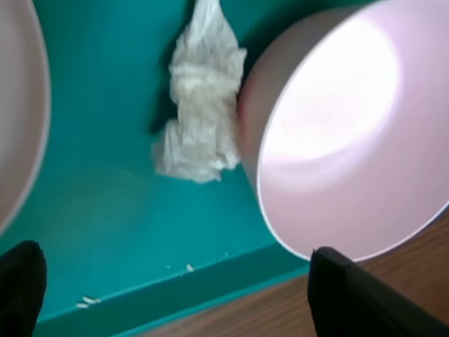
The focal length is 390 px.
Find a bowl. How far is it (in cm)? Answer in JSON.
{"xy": [372, 96], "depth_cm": 20.1}
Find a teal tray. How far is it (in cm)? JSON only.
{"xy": [124, 224], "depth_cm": 19.6}
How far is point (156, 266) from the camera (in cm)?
21.2
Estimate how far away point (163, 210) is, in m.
0.20
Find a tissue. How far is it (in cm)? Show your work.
Pixel: (194, 147)
Edge pixels: (190, 179), (224, 18)
Span in the image = sqrt((224 - 190)^2 + (179 - 18)^2) = 165 px
Physical span ≈ 6.8 cm
Distance from the camera = focal length * physical span / span in the image = 390 * 6.8 / 165 = 16.1 cm
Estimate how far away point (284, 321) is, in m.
0.27
